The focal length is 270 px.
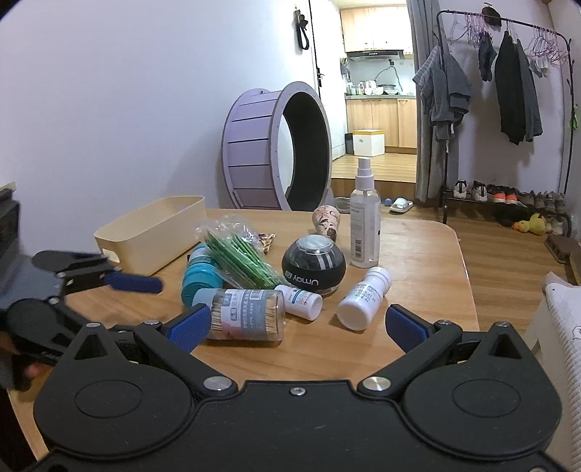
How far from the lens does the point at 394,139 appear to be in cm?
321.0

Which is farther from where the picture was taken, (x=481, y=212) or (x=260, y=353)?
(x=481, y=212)

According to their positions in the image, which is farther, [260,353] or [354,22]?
[354,22]

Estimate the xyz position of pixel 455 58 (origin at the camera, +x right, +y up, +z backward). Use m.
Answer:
(1.127, 1.303, -1.348)

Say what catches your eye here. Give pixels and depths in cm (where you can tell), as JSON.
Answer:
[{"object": "patterned paper cup", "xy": [327, 222], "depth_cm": 40.8}, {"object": "cream bin", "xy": [153, 236], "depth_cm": 36.4}, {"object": "tall spray bottle", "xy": [365, 222], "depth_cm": 31.4}, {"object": "teal bottle", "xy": [198, 278], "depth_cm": 27.3}, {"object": "black ball", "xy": [314, 267], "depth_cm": 27.7}, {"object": "purple wheel", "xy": [276, 145]}]

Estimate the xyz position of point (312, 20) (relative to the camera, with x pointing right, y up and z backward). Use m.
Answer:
(0.163, 2.289, -2.108)

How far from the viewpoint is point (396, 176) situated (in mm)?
2138

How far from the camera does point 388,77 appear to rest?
10.584 ft

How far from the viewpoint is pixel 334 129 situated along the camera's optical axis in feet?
9.54

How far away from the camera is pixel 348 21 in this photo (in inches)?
112.37

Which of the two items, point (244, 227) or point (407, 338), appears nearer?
point (407, 338)

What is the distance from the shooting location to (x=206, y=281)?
27.2cm

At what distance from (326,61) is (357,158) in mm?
1200

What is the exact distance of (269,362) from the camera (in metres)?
0.22

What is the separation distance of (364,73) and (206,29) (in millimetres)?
2964

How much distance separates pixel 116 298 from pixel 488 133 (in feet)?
7.17

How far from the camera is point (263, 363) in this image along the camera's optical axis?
218 mm

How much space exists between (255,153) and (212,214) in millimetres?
649
